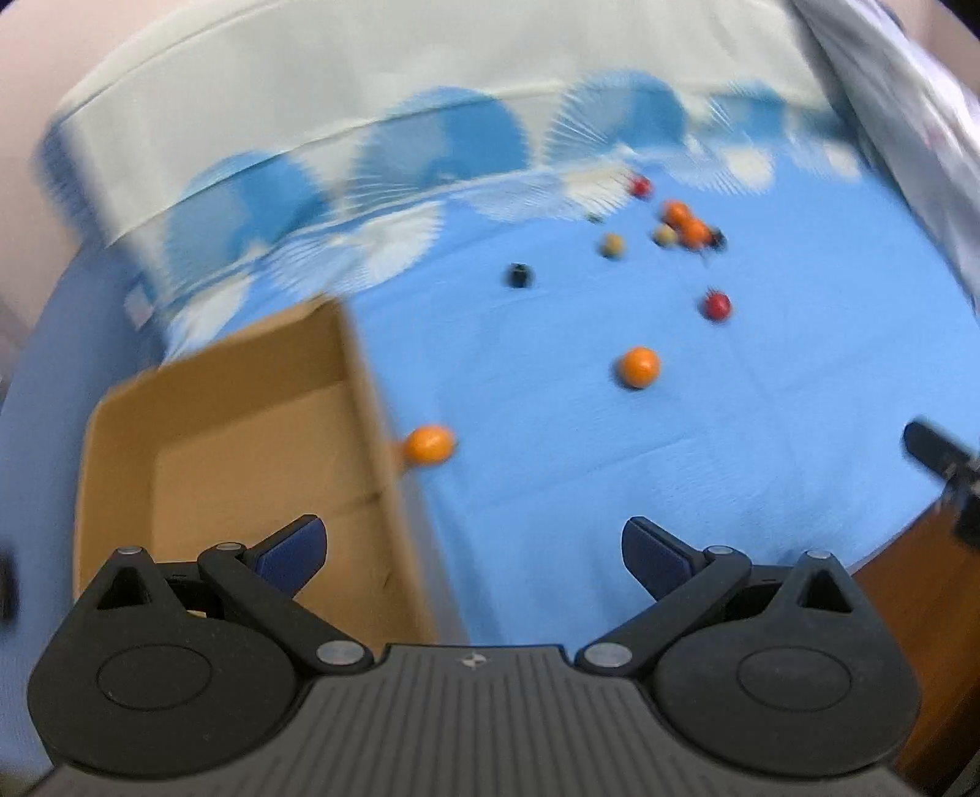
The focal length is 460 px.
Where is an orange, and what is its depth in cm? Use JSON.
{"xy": [430, 444], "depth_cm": 37.7}
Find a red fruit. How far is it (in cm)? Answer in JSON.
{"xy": [715, 305], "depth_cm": 42.4}
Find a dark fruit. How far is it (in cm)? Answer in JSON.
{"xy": [519, 275], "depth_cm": 48.1}
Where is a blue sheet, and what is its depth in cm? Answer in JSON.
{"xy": [550, 479], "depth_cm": 36.4}
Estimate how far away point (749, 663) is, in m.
0.05
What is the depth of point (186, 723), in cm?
3.8
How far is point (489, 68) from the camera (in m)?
0.49
